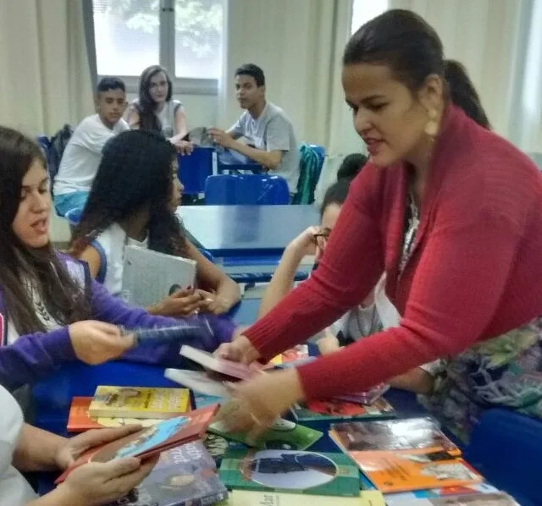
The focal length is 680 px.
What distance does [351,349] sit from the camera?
3.35 feet

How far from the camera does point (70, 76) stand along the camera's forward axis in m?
4.84

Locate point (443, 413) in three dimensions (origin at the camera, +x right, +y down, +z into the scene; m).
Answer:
(0.32, 0.30, 1.29)

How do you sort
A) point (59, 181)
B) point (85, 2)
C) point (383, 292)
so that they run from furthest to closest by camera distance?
point (85, 2) → point (59, 181) → point (383, 292)

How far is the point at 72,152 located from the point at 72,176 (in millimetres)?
148

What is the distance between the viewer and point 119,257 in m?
2.01

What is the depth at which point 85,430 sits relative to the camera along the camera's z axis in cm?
115

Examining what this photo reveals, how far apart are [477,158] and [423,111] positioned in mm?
111

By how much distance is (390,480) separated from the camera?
102cm

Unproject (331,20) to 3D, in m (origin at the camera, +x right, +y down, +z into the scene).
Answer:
(0.47, -1.79, 5.25)

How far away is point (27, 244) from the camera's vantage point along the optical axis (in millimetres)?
1481

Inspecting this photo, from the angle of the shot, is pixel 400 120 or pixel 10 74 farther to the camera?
pixel 10 74

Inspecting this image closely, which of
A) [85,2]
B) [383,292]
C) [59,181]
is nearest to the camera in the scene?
[383,292]

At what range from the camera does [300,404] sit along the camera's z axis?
1.25 m

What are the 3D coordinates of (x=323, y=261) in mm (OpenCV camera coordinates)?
(103, 16, 1355)

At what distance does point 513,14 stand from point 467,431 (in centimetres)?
460

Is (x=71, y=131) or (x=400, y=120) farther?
(x=71, y=131)

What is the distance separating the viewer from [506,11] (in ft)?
16.7

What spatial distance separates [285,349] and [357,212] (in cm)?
31

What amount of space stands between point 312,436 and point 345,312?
314mm

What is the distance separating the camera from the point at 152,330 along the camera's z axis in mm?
1273

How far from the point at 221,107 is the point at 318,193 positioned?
100 centimetres

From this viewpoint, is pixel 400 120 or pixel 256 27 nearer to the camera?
pixel 400 120
